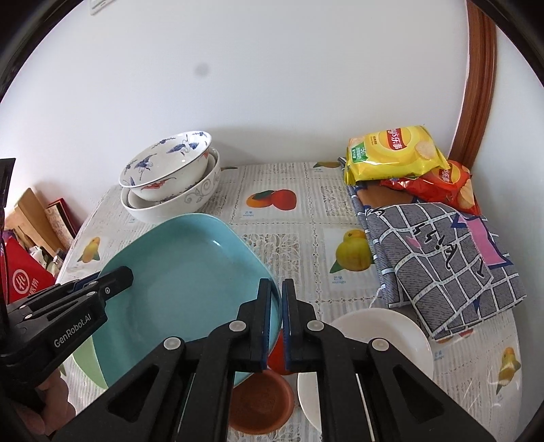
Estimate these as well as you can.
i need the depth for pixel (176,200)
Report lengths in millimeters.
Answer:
Approx. 271 millimeters.
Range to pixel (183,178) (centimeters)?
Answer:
Approx. 28.2 centimeters.
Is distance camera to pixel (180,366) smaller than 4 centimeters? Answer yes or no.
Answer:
No.
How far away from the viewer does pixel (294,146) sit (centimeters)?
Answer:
Approx. 41.7 centimeters.
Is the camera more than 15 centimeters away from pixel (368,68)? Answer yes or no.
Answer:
Yes.
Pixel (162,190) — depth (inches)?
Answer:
Approx. 10.7 inches.
